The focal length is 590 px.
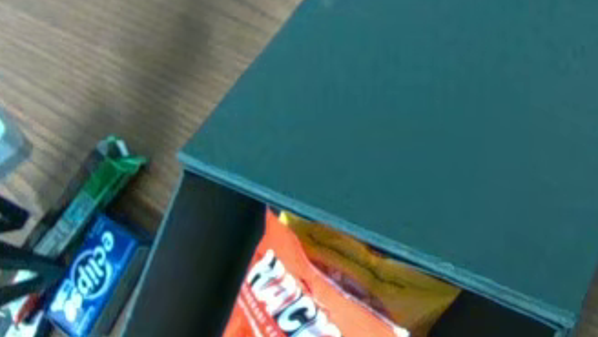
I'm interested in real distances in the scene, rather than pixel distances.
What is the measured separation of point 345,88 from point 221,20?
0.145m

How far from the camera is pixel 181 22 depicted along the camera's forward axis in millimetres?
428

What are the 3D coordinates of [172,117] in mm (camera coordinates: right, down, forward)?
(-82, -34, 418)

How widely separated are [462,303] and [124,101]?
27.2cm

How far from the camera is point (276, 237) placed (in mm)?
317

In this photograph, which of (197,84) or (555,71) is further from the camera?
(197,84)

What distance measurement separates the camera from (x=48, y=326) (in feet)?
1.409

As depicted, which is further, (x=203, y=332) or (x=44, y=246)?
(x=44, y=246)

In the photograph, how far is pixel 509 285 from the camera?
221mm

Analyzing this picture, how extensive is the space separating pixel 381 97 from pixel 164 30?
202 millimetres

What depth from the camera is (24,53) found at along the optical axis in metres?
0.494

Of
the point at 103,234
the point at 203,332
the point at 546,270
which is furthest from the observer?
the point at 103,234

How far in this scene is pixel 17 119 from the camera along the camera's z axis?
487 mm

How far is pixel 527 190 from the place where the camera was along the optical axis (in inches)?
9.52

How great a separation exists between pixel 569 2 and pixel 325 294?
0.197 metres

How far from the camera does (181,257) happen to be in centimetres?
32.5

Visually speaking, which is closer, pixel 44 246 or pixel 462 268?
pixel 462 268

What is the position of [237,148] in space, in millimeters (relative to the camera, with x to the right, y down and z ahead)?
(-28, -9, 296)

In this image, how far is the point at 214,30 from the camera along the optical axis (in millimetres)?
414

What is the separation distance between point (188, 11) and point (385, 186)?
22.9 centimetres

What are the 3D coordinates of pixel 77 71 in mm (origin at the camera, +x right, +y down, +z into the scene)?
(-156, -69, 466)

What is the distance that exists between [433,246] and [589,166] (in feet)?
0.255

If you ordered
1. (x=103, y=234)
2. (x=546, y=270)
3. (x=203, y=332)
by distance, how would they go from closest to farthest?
(x=546, y=270)
(x=203, y=332)
(x=103, y=234)
